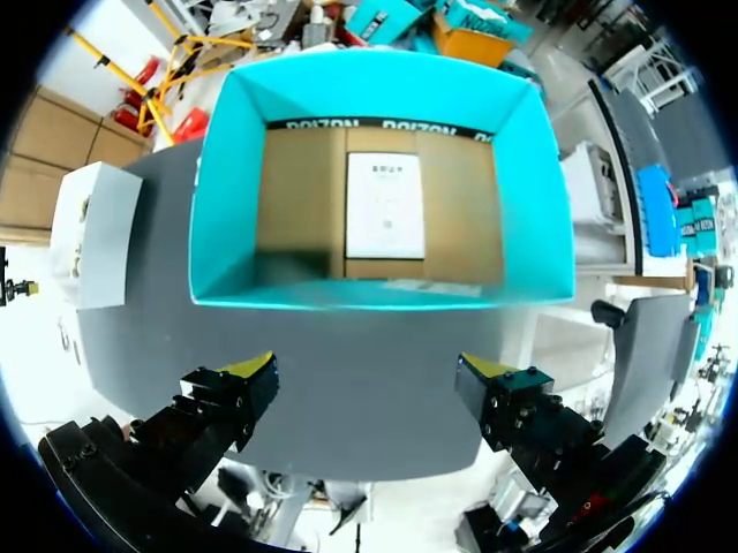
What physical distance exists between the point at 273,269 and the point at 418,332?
0.23m

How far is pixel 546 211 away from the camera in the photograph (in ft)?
0.77

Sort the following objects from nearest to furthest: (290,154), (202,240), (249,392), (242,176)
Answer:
(249,392) < (202,240) < (242,176) < (290,154)

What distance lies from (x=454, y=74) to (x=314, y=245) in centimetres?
30.9

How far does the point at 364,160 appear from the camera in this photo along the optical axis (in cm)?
34.5

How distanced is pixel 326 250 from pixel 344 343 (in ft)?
0.46

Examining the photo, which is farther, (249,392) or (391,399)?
(391,399)

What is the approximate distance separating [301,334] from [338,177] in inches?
9.50

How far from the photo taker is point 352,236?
347 mm

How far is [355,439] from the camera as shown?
13.83 inches

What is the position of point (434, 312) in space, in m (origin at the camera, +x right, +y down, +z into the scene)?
(0.095, 0.058, 0.351)

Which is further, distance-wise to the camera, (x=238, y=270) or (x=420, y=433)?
(x=420, y=433)

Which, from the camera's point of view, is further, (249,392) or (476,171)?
(476,171)

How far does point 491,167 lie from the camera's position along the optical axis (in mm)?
343

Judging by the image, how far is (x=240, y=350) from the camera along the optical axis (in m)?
0.35

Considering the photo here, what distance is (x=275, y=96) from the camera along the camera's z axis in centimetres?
25.4

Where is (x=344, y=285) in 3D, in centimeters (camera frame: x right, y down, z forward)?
(-3.2, 1.4, 30.1)

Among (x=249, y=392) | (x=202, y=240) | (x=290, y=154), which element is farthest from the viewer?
(x=290, y=154)

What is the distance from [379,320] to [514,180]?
292mm

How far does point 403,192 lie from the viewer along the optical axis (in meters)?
0.35

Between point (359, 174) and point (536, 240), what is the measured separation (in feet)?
0.88

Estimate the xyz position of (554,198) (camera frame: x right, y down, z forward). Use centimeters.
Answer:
(21.7, -8.8, 21.8)

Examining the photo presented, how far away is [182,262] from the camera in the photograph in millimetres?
345
